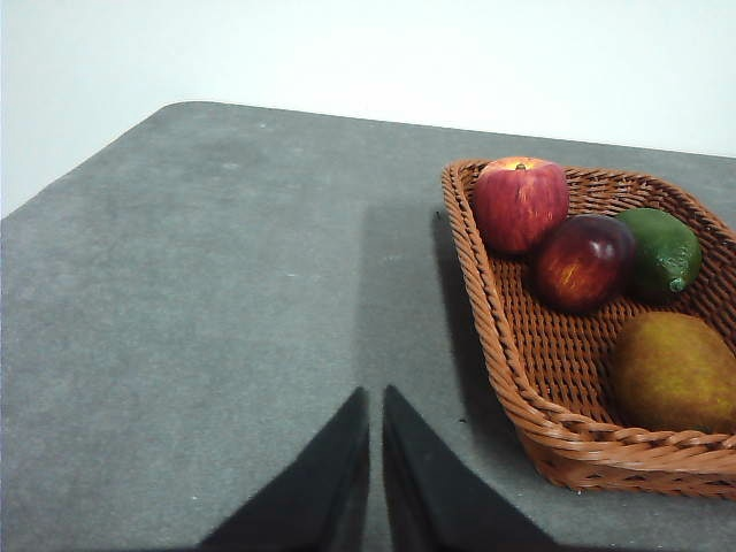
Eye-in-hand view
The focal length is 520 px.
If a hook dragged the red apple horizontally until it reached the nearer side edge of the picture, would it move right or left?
right
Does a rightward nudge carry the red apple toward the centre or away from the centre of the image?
away from the centre
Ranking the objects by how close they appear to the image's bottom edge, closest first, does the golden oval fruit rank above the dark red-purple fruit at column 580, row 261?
yes
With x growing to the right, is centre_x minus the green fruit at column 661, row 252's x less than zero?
yes
